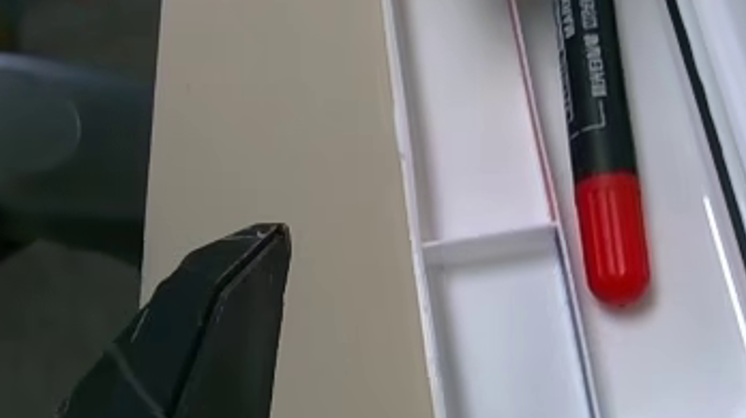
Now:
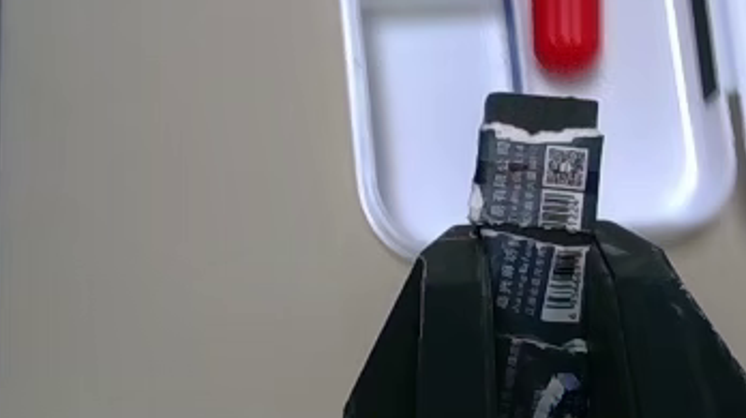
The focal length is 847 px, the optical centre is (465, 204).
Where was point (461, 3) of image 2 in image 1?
[521, 251]
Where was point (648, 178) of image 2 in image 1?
[715, 397]
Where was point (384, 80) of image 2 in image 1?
[455, 327]
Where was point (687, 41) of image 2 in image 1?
[735, 261]
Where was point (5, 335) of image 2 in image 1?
out of view
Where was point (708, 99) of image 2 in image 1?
out of view
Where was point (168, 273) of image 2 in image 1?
out of view
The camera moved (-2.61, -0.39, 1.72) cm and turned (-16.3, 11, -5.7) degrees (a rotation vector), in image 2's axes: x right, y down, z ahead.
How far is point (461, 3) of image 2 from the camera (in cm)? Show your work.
Same point in image 1: (521, 251)
Lens distortion: small
Corrected for the turn = (521, 251) rotated by (16.3, -11, 5.7) degrees = (363, 3)
Disparity in x = 363 - 461 = -98 px
Pixels from centre = 363 - 465 = -102 px
Depth = (focal length · move right - pixels from centre · move ahead) / disparity = (847 · (-2.61) - (-102) · 1.72) / (-98) = (-2210.67 - (-175.44)) / (-98) = -2035.23 / (-98) = 20.8 cm
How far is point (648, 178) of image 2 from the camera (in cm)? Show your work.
Same point in image 1: (715, 397)
Lens distortion: small
Corrected for the turn = (715, 397) rotated by (16.3, -11, 5.7) degrees = (534, 165)
Disparity in x = 534 - 648 = -114 px
Pixels from centre = 534 - 465 = 69 px
Depth = (focal length · move right - pixels from centre · move ahead) / disparity = (847 · (-2.61) - 69 · 1.72) / (-114) = (-2210.67 - 118.68) / (-114) = -2329.35 / (-114) = 20.4 cm
